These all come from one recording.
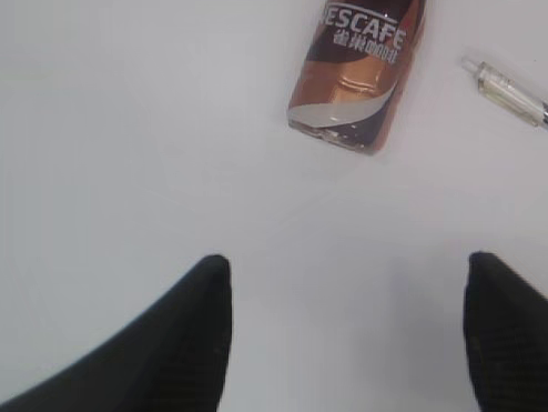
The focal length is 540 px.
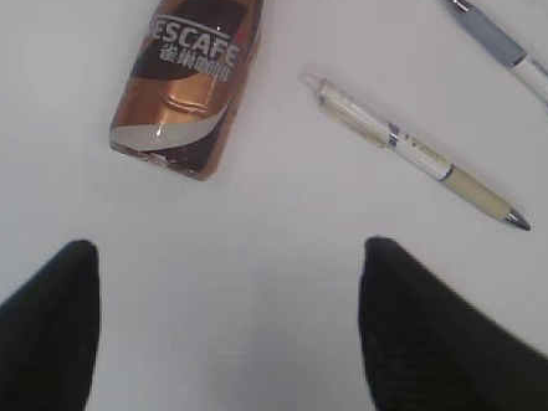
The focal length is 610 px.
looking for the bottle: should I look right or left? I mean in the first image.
right
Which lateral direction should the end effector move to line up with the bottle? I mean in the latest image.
left
